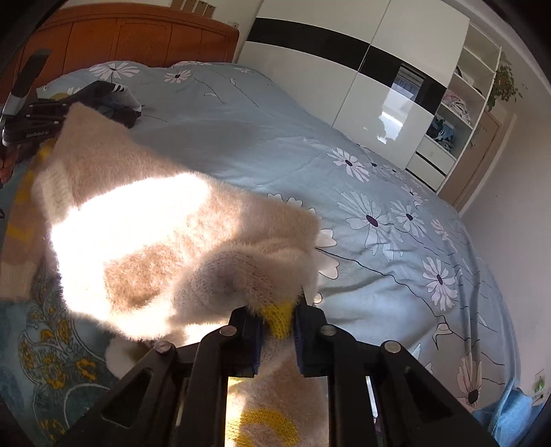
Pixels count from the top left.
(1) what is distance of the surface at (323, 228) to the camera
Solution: 35.1 cm.
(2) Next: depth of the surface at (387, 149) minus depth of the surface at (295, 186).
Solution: 95.7 cm.
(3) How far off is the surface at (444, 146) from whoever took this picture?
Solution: 124.3 cm.
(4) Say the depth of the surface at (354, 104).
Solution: 132.7 cm.
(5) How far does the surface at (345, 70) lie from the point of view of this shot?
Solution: 119.0 cm.
